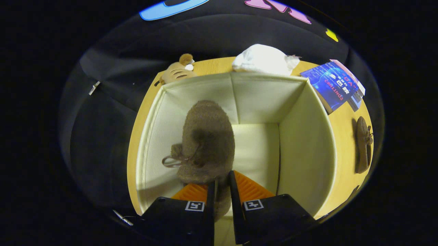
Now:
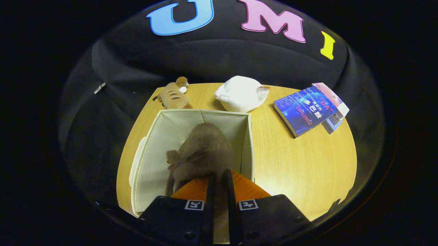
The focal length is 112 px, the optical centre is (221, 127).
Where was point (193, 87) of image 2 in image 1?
[201, 64]
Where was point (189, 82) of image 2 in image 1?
[194, 59]
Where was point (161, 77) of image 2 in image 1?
[161, 61]
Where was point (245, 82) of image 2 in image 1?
[269, 50]
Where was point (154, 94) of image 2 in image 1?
[155, 79]
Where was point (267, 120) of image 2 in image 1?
hidden
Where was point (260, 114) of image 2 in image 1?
hidden
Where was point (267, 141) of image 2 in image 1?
hidden
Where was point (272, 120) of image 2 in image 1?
hidden
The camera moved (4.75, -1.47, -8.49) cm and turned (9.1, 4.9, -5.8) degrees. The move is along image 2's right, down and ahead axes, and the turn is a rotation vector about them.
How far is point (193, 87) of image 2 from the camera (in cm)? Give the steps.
Match in image 1: (201, 64)
Lens distortion: too large to triangulate
Depth ≈ 54.1 cm
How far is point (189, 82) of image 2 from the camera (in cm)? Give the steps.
Match in image 1: (194, 59)
Lens distortion: too large to triangulate
Depth ≈ 60.2 cm
